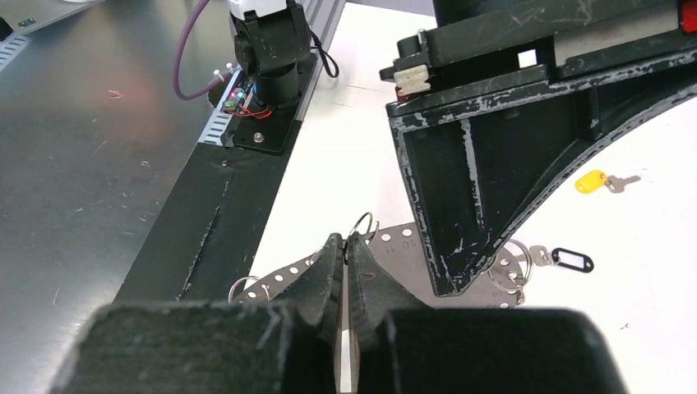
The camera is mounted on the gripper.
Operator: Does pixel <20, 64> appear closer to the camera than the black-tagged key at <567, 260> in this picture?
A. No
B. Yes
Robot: A.
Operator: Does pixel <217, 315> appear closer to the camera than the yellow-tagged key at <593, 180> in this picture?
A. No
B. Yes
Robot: B.
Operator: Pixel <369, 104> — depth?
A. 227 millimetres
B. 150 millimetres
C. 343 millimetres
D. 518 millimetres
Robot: D.
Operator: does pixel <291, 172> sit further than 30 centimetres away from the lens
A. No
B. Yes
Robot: B.
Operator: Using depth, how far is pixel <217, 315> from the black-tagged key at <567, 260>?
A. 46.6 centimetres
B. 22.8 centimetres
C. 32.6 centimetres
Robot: A.
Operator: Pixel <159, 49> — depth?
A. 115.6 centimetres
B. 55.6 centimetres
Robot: B.
